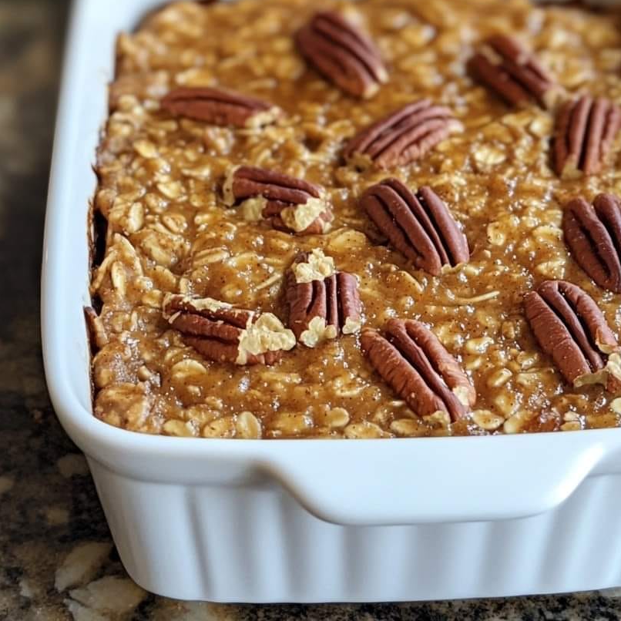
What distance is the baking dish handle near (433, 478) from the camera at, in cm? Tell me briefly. The camera is separated from the baking dish handle near (433, 478) by 36.4 cm.
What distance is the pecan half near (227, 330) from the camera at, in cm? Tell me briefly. The camera is separated from the pecan half near (227, 330) by 40.9 cm.
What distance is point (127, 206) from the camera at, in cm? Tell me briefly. The camera is separated from point (127, 206) by 44.2 cm.
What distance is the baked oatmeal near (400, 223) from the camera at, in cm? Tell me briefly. The camera is separated from the baked oatmeal near (400, 223) by 43.3 cm.
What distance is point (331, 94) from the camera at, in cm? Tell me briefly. The camera is separated from point (331, 94) by 48.1 cm.
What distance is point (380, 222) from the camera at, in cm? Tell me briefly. The camera is separated from point (380, 222) by 43.5 cm.
